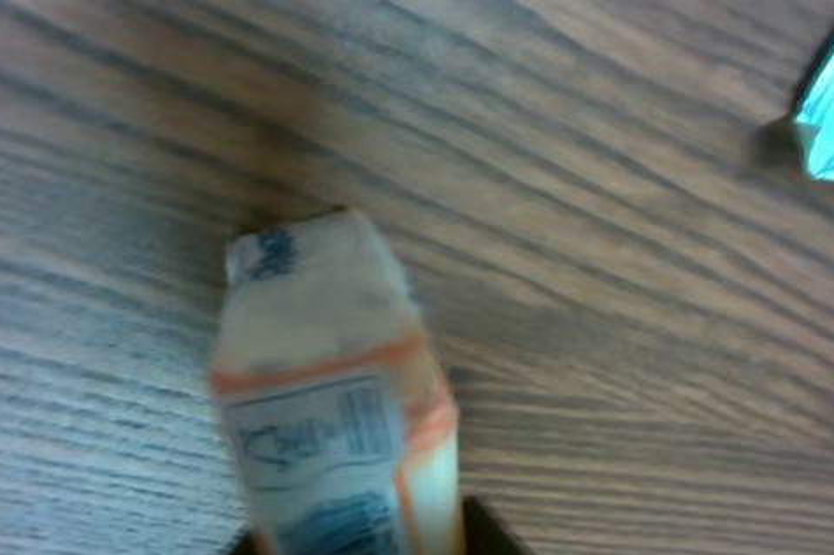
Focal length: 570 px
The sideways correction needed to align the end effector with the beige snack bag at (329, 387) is 6 mm to the left.
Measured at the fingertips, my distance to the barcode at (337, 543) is 34 mm.
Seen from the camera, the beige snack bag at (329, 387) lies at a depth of 61 mm.
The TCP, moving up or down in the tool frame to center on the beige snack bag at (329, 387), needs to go 39 mm up.
